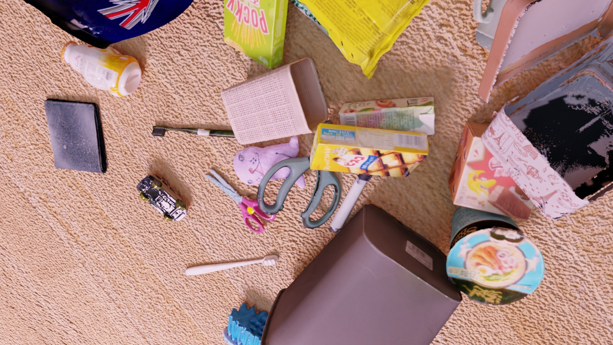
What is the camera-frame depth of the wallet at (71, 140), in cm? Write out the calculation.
Opposite edges: (70, 100), (82, 171)
Real span parallel to the image plane ≈ 11.7 cm
Span in the image = √((82 − 70)² + (171 − 100)²) = 72 px
Focal length ≈ 440 px
Depth = focal length × real span / span in the image = 440 × 11.7 / 72 = 71.5 cm
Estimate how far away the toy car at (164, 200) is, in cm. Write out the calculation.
Opposite edges: (141, 180), (184, 217)
Real span parallel to the image plane ≈ 9.2 cm
Span in the image = √((184 − 141)² + (217 − 180)²) = 57 px
Depth = focal length × real span / span in the image = 440 × 9.2 / 57 = 71.0 cm
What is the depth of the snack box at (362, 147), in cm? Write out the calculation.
Opposite edges: (312, 145), (425, 157)
Real span parallel to the image plane ≈ 15.0 cm
Span in the image = √((425 − 312)² + (157 − 145)²) = 114 px
Depth = focal length × real span / span in the image = 440 × 15.0 / 114 = 57.9 cm
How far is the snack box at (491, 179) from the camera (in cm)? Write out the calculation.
Opposite edges: (487, 123), (487, 211)
Real span parallel to the image plane ≈ 11.3 cm
Span in the image = 211 − 123 = 88 px
Depth = focal length × real span / span in the image = 440 × 11.3 / 88 = 56.5 cm
